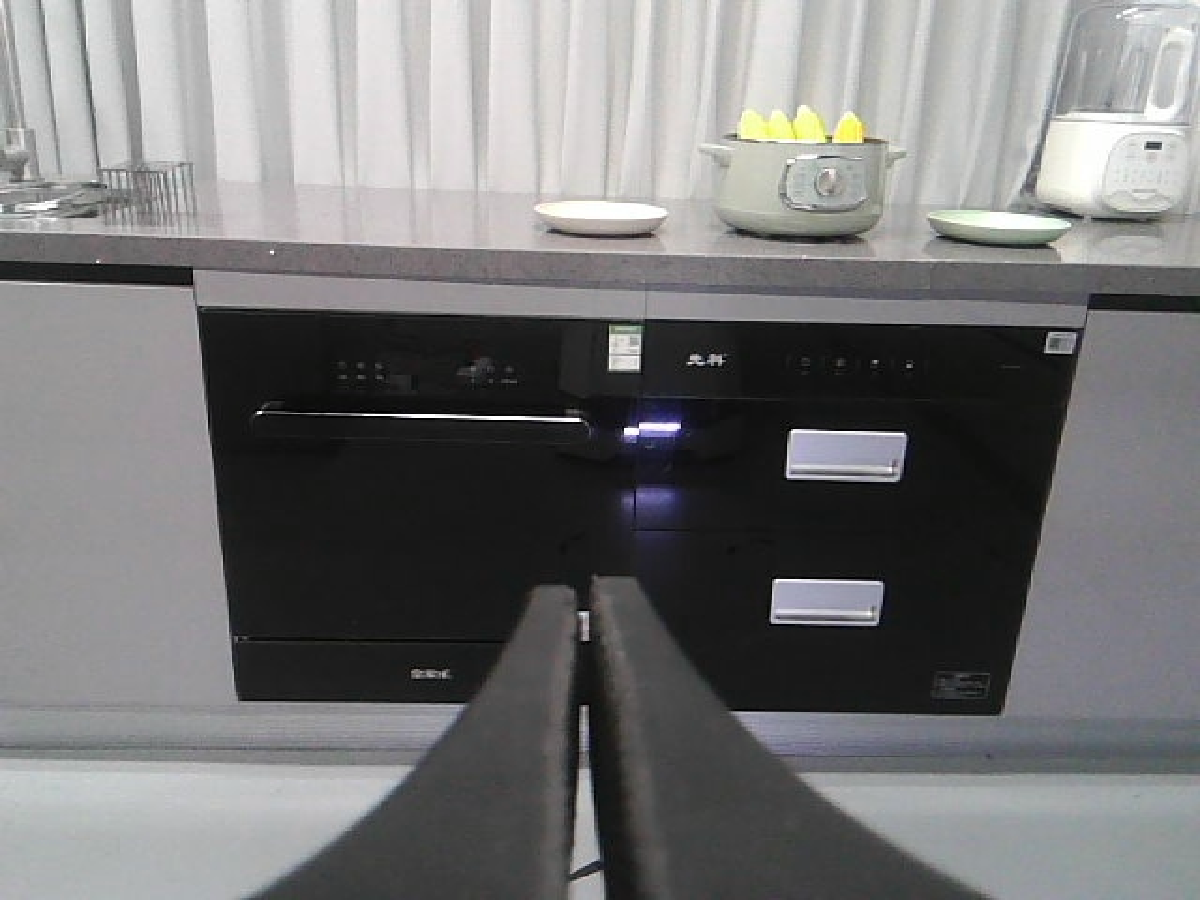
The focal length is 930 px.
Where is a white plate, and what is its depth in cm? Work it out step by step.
Position in the image: (582, 216)
Edges: (540, 218), (664, 218)
Size in pixels = 664 − 540 = 124 px
Real size ≈ 17.3 cm
Depth = focal length × real size / size in pixels = 930 × 17.3 / 124 = 129.8 cm
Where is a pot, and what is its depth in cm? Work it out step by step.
Position in the image: (794, 188)
Edges: (800, 236), (802, 144)
Size in pixels = √((802 − 800)² + (236 − 144)²) = 92 px
Real size ≈ 12.1 cm
Depth = focal length × real size / size in pixels = 930 × 12.1 / 92 = 122.3 cm
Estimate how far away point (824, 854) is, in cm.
6.3
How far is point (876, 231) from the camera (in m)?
1.428
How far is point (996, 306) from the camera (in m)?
1.229
